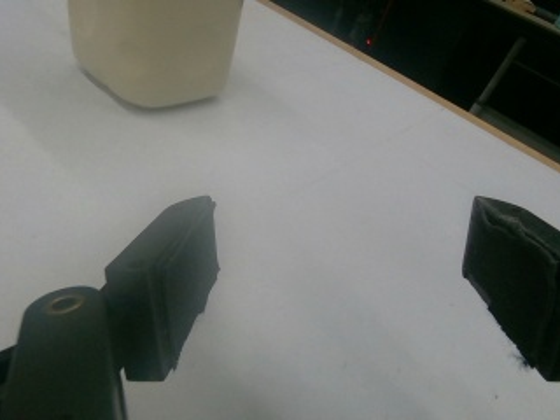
**I'd like the distance from the camera to the cup at (156, 48). I need it in meters. Tell me briefly.**
About 0.214 m.

**the depth at point (91, 263)? I need it in meters. Tell me briefly.**
Point (91, 263) sits about 0.154 m away.

**Along the viewing direction, how far away is point (469, 39)? I need it in meters. Tell me briefly.**
About 1.424 m.

**distance from camera to point (310, 90)? I need it in meters. Tell me briefly.**
Maybe 0.342 m.

